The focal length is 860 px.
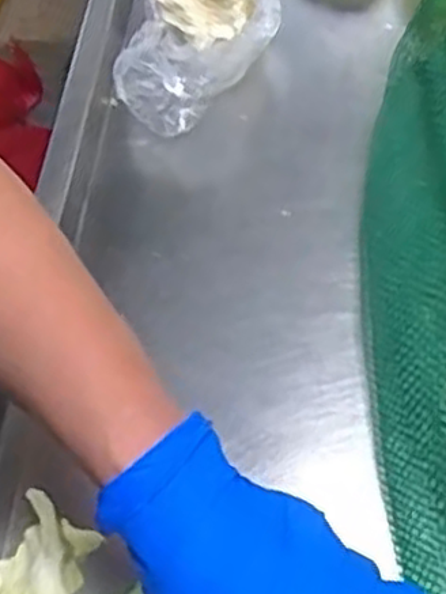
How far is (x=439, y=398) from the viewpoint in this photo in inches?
20.09

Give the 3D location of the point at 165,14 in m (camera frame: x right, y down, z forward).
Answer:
(-0.050, -0.240, 0.720)

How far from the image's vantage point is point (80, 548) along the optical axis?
1.678ft

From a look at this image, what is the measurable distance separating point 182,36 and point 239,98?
7.2 centimetres

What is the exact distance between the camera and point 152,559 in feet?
1.16

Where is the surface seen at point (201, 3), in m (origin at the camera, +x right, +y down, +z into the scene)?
(-0.018, -0.249, 0.715)

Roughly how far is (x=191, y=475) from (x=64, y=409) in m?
0.06

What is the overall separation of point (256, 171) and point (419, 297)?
0.20m

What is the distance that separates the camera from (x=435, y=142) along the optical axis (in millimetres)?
567

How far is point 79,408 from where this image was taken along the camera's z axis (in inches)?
14.09

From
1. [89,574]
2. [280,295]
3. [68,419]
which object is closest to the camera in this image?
[68,419]

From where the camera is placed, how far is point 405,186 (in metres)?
0.58

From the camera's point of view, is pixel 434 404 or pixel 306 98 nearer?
pixel 434 404

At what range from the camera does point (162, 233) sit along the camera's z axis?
0.64 meters

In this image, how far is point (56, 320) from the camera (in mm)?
369

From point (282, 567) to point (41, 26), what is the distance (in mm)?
1764

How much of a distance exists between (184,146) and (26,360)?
1.232 feet

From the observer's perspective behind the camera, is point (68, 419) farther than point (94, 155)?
No

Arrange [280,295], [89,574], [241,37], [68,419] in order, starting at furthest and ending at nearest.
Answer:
[241,37], [280,295], [89,574], [68,419]

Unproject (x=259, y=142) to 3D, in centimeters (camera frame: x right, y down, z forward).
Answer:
(3.0, -12.8, 70.5)

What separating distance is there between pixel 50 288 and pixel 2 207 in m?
0.04

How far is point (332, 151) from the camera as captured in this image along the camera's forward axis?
68.3 cm
